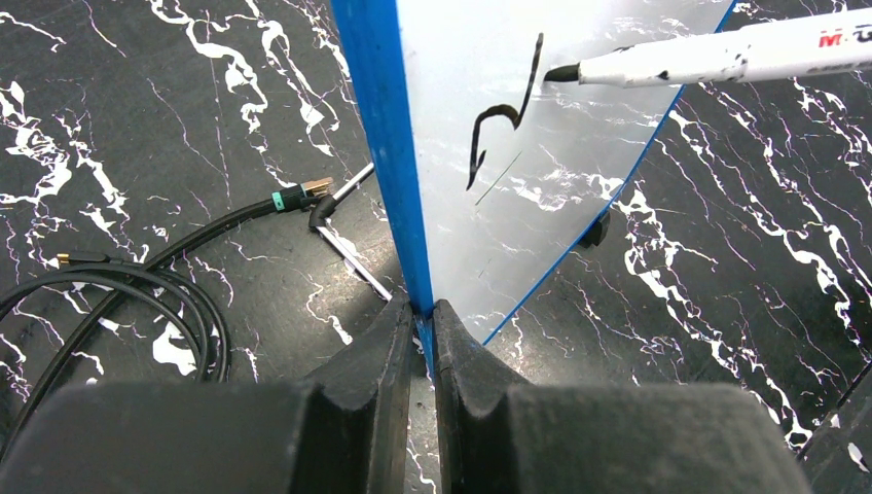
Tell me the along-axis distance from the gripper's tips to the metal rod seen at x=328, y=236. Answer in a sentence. Depth-wise, along the approach, the metal rod seen at x=328, y=236 lies in front of the fingers by 0.126 meters.
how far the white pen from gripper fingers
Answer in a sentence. The Euclidean distance from the gripper fingertips to the white pen is 0.115 meters.
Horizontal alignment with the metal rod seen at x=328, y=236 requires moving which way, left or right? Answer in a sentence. Relative to the gripper, the metal rod seen at x=328, y=236 is on the left.
